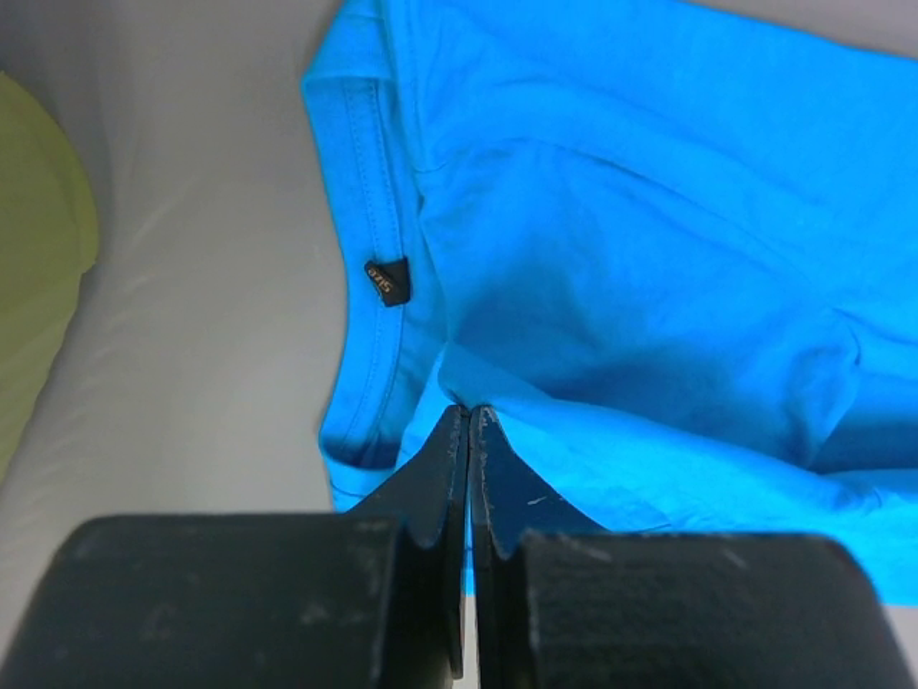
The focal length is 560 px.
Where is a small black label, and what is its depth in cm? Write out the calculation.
Location: (390, 279)
Edges: (386, 263), (389, 306)
Size in pixels = √((389 - 386)² + (306 - 263)²) = 43 px
True size ≈ 1.6 cm
Distance from the camera = focal length × true size / size in pixels = 560 × 1.6 / 43 = 20.8 cm
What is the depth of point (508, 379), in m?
0.204
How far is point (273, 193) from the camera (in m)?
0.202
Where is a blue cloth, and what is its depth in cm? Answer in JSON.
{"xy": [649, 201], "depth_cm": 20.1}
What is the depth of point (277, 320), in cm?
22.2
